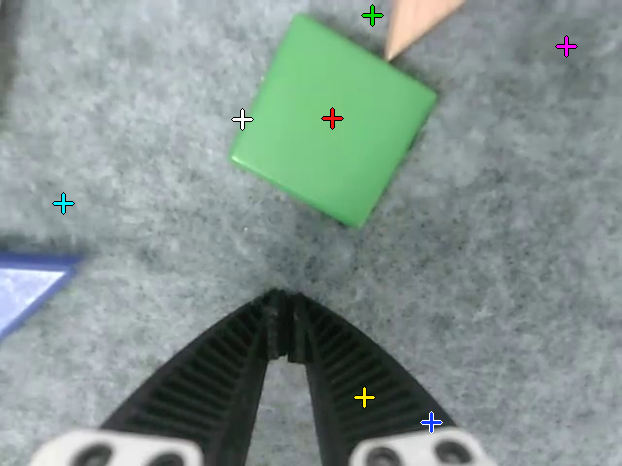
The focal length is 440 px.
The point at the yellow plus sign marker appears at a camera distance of 3.4in.
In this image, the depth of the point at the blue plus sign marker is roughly 3.2in.
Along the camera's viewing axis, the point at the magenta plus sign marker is 4.0in out.
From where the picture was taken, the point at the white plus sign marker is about 4.1in away.
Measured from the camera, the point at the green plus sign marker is 3.9in away.
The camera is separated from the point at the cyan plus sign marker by 4.2in.
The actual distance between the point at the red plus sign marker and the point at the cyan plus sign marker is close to 2.7in.
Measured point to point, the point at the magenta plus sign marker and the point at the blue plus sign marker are 3.5in apart.
